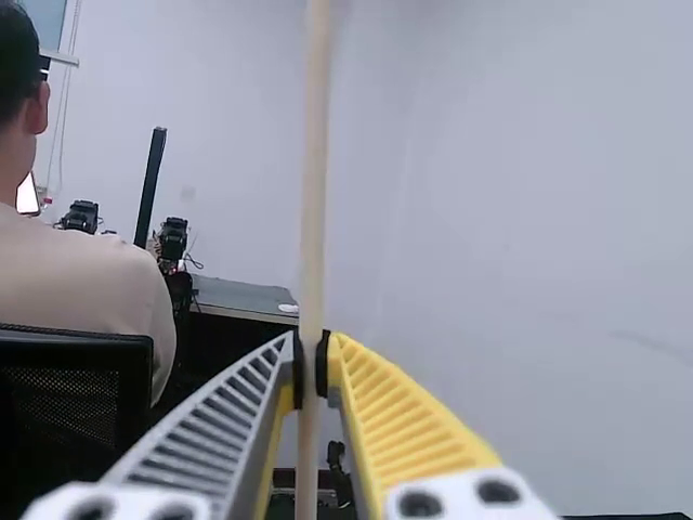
| the spot at (688, 147) distance from viewpoint (cm) | 78 |
| the spot at (515, 51) depth (cm) | 120 |
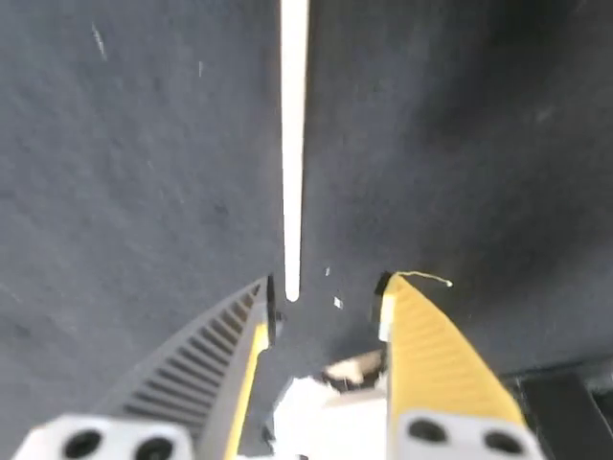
| the spot at (483, 84) distance from viewpoint (cm) | 13 |
| the spot at (253, 53) depth (cm) | 12 |
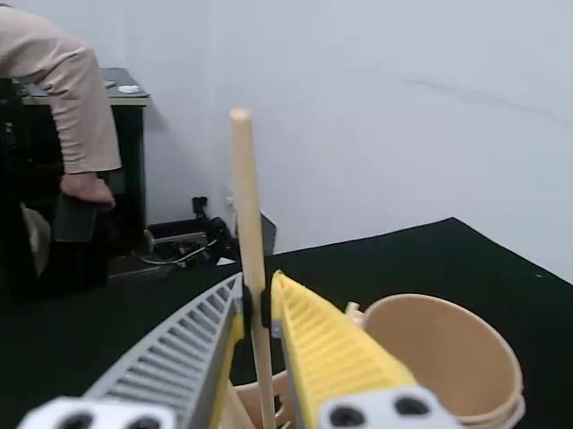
| the spot at (180, 186) distance from viewpoint (cm) | 160 |
| the cups seen at (448, 358) depth (cm) | 24 |
